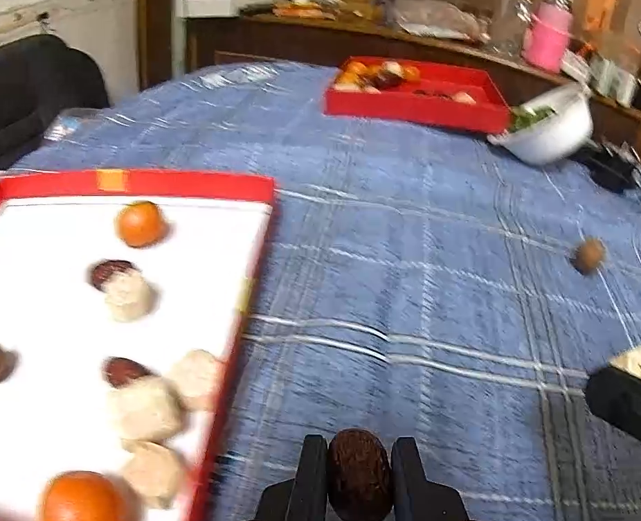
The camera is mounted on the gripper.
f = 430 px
Relative to the camera, the dark wrinkled date at 358,485 sits at a depth of 9cm.
The distance between the lens and pixel 634,166 is 45cm.
Of the two, pixel 511,477 and pixel 64,185, the one nearest the camera is pixel 511,477.
In camera coordinates, pixel 268,45 has a depth of 100cm.
